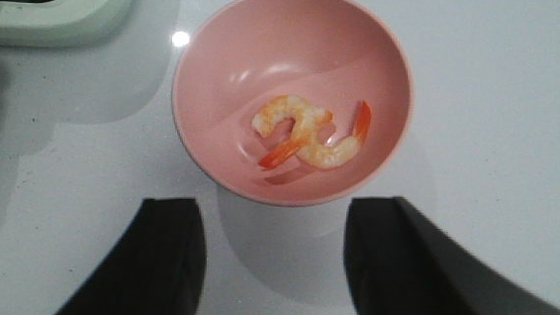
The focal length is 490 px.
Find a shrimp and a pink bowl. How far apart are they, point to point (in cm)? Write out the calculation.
Shrimp: at (322, 157), depth ≈ 29.6 cm
Pink bowl: at (307, 43), depth ≈ 31.8 cm
Difference in the image plane ≈ 7.2 cm
Depth difference = 31.8 - 29.6 = 2.2 cm
Straight-line distance = √(difference in the image plane² + depth difference²) = √(7.2² + 2.2²) = 7.5 cm
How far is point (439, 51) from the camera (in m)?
0.341
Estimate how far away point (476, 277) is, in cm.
7.6
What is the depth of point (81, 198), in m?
0.313
